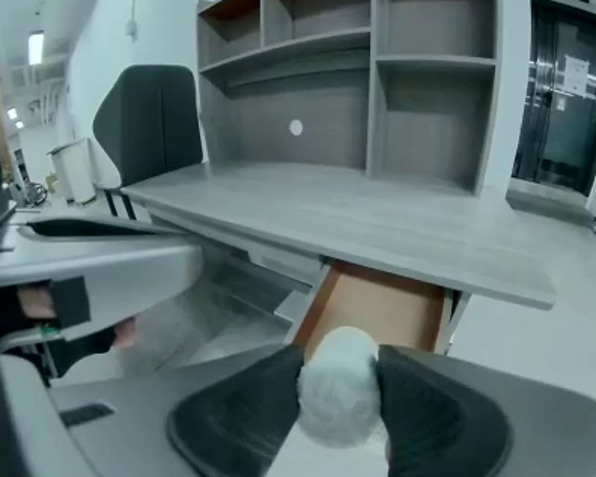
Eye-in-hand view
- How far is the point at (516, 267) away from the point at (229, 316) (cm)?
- 113.0 centimeters.
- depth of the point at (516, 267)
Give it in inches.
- 7.3 inches.
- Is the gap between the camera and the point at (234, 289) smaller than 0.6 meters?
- No.
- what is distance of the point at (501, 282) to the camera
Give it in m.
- 0.171 meters.
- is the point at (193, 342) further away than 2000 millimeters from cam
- No.
